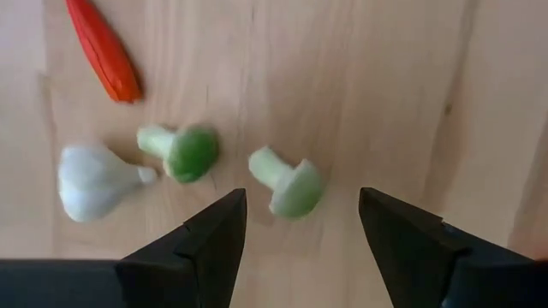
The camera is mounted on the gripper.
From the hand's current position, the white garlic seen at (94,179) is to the left.
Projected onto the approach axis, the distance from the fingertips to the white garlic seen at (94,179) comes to 8 mm.
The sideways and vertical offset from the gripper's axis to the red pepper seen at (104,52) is 85 mm left and 57 mm up.
